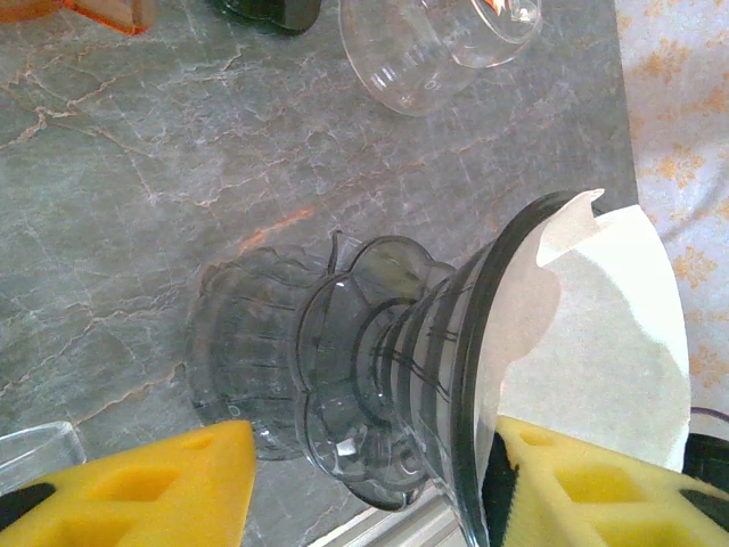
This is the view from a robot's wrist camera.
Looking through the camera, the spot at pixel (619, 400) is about 14.7 centimeters away.
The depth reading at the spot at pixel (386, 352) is 14.4 centimeters.
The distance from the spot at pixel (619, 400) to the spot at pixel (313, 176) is 19.8 centimeters.
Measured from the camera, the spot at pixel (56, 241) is 18.9 centimeters away.
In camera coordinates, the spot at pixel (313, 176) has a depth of 27.4 centimeters.
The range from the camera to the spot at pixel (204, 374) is 21.2 centimeters.
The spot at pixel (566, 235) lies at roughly 10.7 centimeters from the camera.
